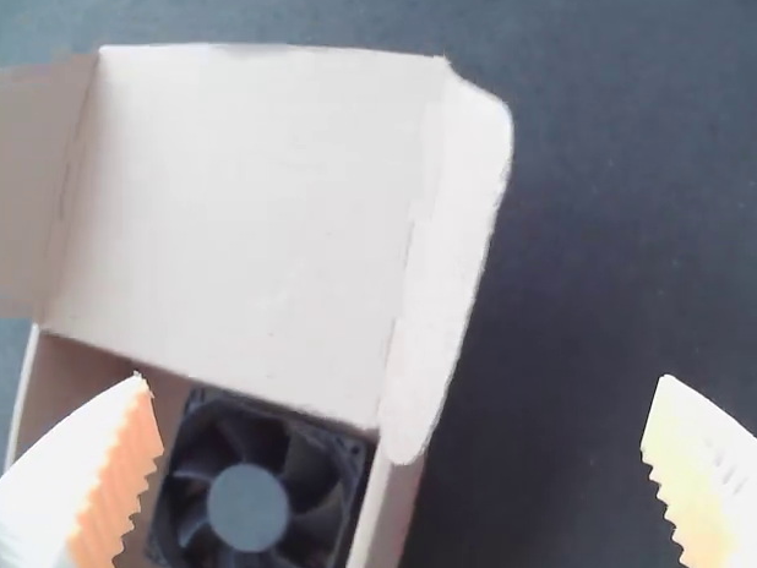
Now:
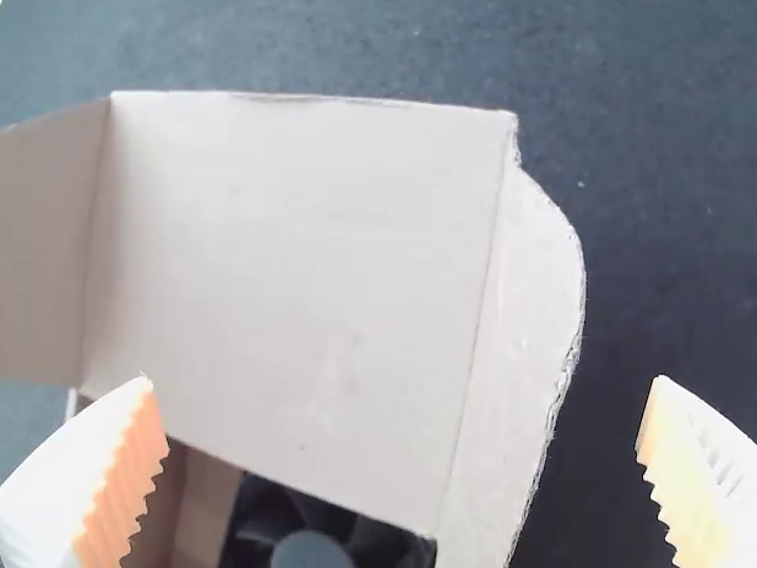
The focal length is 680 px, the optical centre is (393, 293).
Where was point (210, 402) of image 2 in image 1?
[170, 316]
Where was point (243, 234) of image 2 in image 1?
[214, 164]
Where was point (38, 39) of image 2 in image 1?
out of view
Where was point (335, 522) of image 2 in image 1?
[270, 452]
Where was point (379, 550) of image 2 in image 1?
[312, 482]
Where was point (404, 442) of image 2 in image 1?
[352, 338]
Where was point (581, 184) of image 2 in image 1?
hidden
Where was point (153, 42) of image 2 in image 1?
[110, 34]
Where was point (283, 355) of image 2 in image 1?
[244, 267]
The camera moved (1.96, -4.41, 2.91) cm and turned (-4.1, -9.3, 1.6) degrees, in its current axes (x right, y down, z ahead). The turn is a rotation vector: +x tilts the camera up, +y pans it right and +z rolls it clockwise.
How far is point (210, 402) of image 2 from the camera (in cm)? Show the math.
Match in image 1: (170, 316)
Lens distortion: too large to triangulate
Estimated depth: about 22.0 cm
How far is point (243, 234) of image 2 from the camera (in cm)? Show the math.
Match in image 1: (214, 164)
Lens distortion: too large to triangulate
Estimated depth: about 21.0 cm
